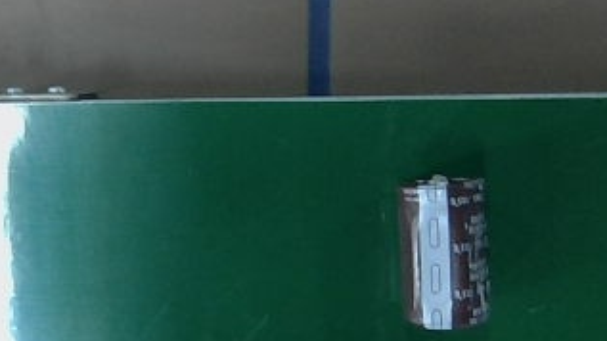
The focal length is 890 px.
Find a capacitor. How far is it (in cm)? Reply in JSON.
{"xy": [445, 240], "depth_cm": 32.1}
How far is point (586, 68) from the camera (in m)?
0.395
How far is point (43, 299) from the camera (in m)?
0.342
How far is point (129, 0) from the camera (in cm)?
39.3
